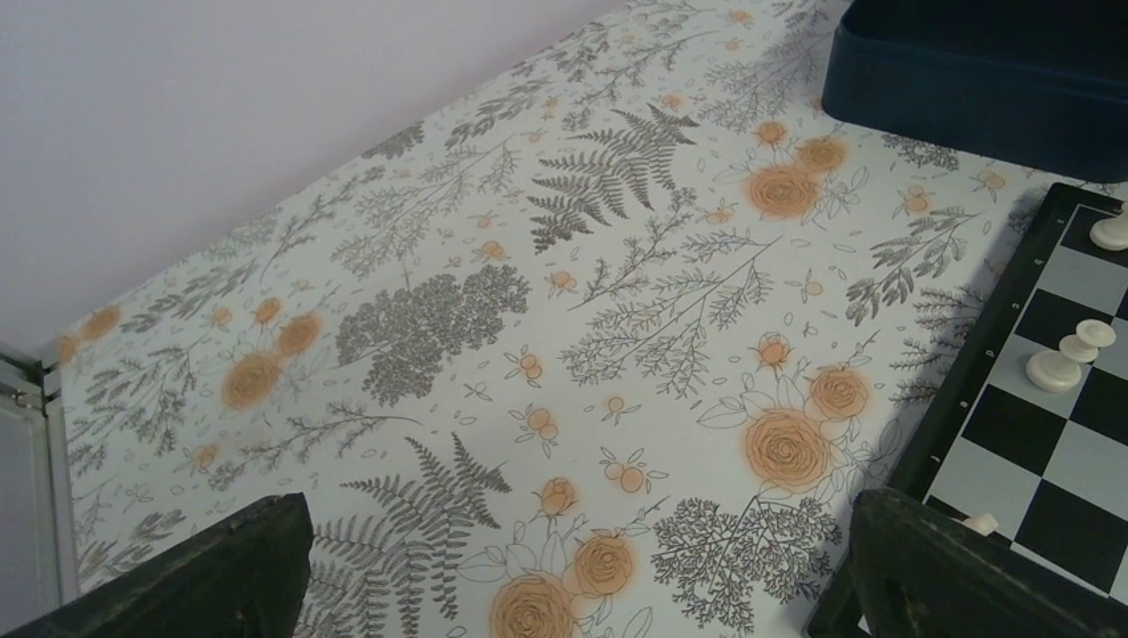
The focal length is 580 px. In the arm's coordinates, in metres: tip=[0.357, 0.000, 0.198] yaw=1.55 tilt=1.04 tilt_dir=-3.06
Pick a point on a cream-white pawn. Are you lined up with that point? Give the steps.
Cream-white pawn: at (1055, 364)
Spot straight below the gripper: (660, 637)
Error right in the image ~ 0.186 m
Error up in the image ~ 0.100 m
Image right, in the arm's axes = (cos(yaw), sin(yaw)) = (cos(1.55), sin(1.55)) = (0.021, 1.000)
Image up, in the arm's axes = (-sin(yaw), cos(yaw)) = (-1.000, 0.021)
Move = error right * image right + error up * image up = 0.186 * (0.021, 1.000) + 0.100 * (-1.000, 0.021) = (-0.096, 0.188) m
Goal = tip + move = (0.357, 0.000) + (-0.096, 0.188) = (0.261, 0.188) m
Length of the move = sqrt((-0.096)**2 + 0.188**2) = 0.211 m
Lined up (within 0.02 m)? 0.211 >= 0.02, so no
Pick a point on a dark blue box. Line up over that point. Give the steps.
Dark blue box: at (988, 79)
Spot straight below the gripper: (660, 637)
Error right in the image ~ 0.211 m
Error up in the image ~ 0.262 m
Image right, in the arm's axes = (cos(yaw), sin(yaw)) = (cos(1.55), sin(1.55)) = (0.021, 1.000)
Image up, in the arm's axes = (-sin(yaw), cos(yaw)) = (-1.000, 0.021)
Move = error right * image right + error up * image up = 0.211 * (0.021, 1.000) + 0.262 * (-1.000, 0.021) = (-0.258, 0.217) m
Goal = tip + move = (0.357, 0.000) + (-0.258, 0.217) = (0.099, 0.217) m
Length of the move = sqrt((-0.258)**2 + 0.217**2) = 0.337 m
Lined up before moving (within 0.02 m)? 0.337 >= 0.02, so no
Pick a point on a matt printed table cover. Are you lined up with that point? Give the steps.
Matt printed table cover: at (577, 339)
Spot straight below the gripper: (660, 637)
Error right in the image ~ -0.034 m
Error up in the image ~ 0.155 m
Image right, in the arm's axes = (cos(yaw), sin(yaw)) = (cos(1.55), sin(1.55)) = (0.021, 1.000)
Image up, in the arm's axes = (-sin(yaw), cos(yaw)) = (-1.000, 0.021)
Move = error right * image right + error up * image up = -0.034 * (0.021, 1.000) + 0.155 * (-1.000, 0.021) = (-0.156, -0.031) m
Goal = tip + move = (0.357, 0.000) + (-0.156, -0.031) = (0.201, -0.031) m
Length of the move = sqrt((-0.156)**2 + (-0.031)**2) = 0.159 m
Lined up (within 0.02 m)? 0.159 >= 0.02, so no
